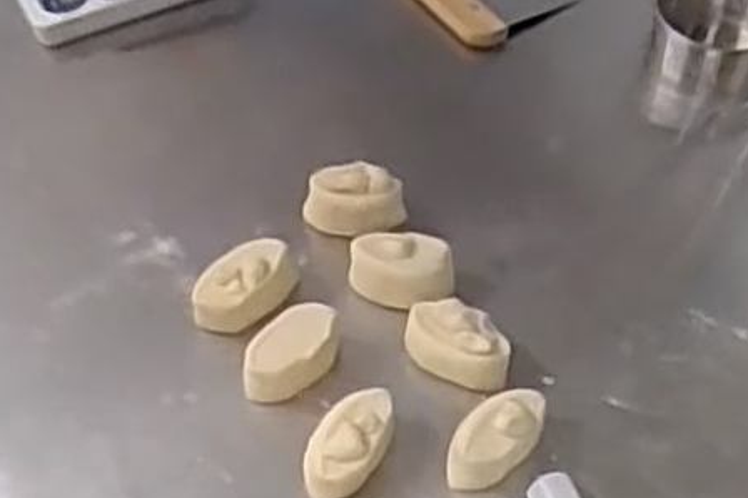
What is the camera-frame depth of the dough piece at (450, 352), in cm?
69.9
